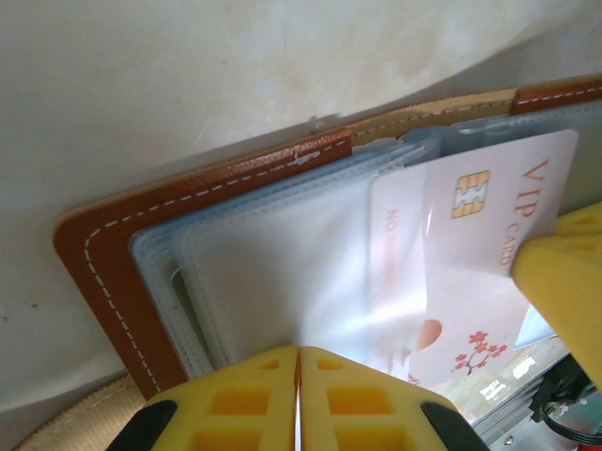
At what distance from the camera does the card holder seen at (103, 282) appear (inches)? I'd estimate 2.5 inches.
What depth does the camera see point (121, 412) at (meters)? It's 0.084 meters away.
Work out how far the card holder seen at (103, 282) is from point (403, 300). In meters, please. Estimated: 0.072 meters.
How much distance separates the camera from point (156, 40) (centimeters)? Close to 5.4 centimeters.
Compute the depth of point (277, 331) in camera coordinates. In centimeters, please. Approximately 8.5 centimeters.
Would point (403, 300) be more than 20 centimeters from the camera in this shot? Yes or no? no
